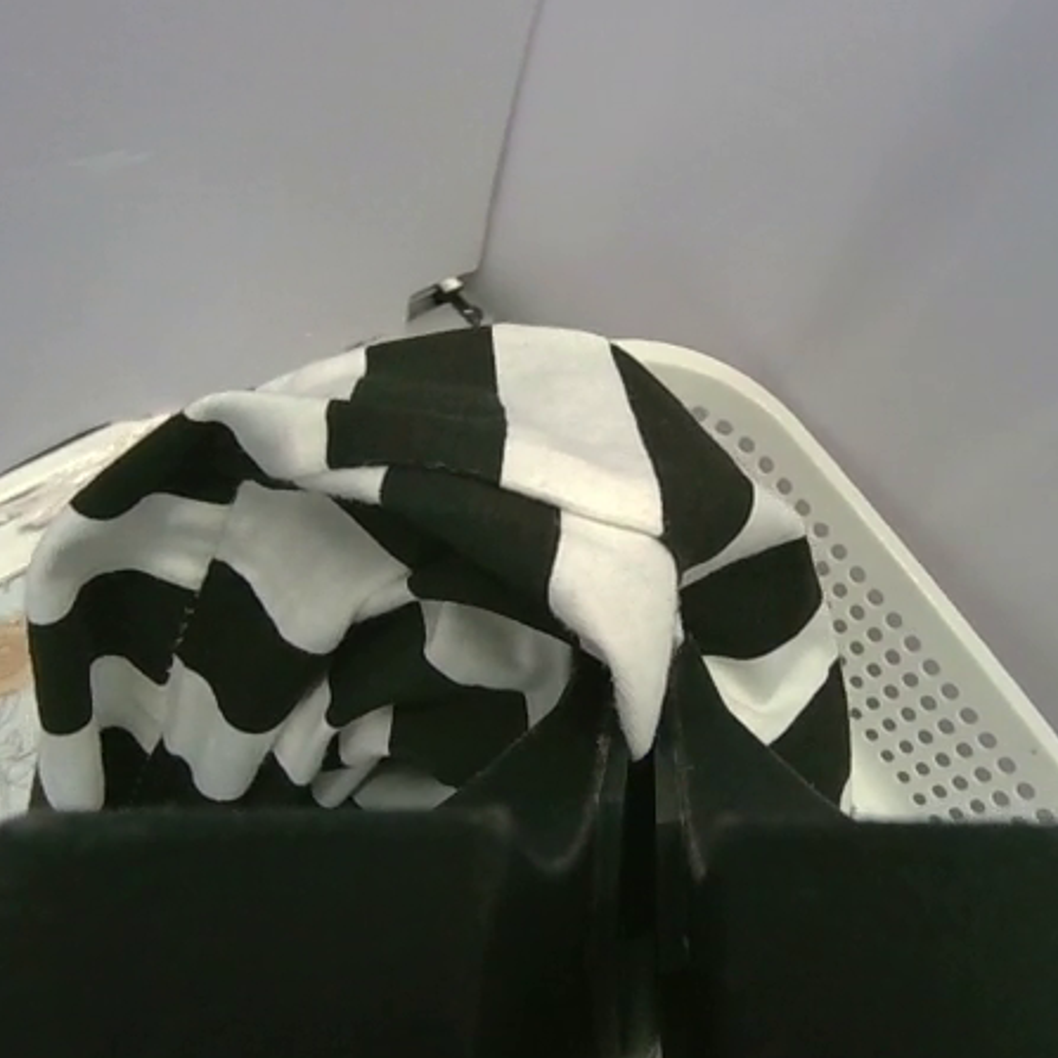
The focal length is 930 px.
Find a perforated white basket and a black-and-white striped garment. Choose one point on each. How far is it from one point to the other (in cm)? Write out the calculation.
Perforated white basket: at (950, 739), depth ≈ 39.7 cm
Black-and-white striped garment: at (325, 595), depth ≈ 15.1 cm
Offset across the image ≈ 19.6 cm
Depth offset = 39.7 - 15.1 = 24.6 cm
Straight-line distance = sqrt(offset across the image^2 + depth offset^2) = sqrt(19.6^2 + 24.6^2) = 31.5 cm
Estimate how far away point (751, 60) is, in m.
0.312
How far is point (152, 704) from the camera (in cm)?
17.0
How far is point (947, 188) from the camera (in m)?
0.291
